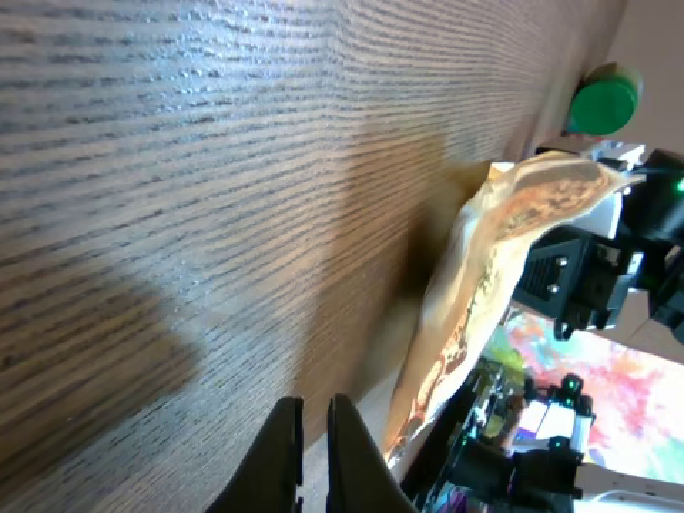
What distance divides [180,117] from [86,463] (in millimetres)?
59

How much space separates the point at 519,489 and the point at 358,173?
509mm

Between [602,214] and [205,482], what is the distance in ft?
1.065

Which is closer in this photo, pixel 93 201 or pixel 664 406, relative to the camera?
pixel 93 201

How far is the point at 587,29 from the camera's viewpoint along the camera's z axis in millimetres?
462

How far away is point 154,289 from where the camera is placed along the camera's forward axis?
0.075 m

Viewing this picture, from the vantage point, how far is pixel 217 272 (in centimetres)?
8.8

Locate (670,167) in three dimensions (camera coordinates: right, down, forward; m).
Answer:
(0.248, -0.067, 0.360)

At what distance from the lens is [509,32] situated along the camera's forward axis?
0.690ft

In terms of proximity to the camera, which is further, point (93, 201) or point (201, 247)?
point (201, 247)

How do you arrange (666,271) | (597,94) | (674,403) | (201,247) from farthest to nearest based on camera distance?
(674,403) → (597,94) → (666,271) → (201,247)

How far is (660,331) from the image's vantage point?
864 mm

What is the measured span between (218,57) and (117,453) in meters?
0.071

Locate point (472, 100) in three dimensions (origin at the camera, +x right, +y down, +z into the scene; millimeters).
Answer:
(54, -66, 197)

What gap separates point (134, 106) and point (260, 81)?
0.026 m

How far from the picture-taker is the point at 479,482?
53.1cm

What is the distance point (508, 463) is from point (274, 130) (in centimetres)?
56.0

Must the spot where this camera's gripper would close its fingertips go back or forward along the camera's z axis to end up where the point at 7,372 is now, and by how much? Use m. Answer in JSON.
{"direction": "back", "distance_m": 0.038}

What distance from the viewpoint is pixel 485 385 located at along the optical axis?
1.993 ft

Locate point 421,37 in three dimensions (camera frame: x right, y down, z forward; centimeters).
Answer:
(2.2, -6.1, 13.0)

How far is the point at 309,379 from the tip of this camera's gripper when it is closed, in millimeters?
52

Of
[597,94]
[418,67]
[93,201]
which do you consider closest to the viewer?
[93,201]

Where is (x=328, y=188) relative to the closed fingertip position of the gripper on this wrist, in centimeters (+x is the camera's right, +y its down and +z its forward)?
(0.3, -5.1, 1.9)

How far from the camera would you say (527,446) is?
564mm

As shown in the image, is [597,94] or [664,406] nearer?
[597,94]

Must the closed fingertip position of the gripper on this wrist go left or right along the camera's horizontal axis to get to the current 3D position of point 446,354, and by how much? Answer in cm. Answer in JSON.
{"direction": "right", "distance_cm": 4.5}

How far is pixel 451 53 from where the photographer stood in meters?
0.155
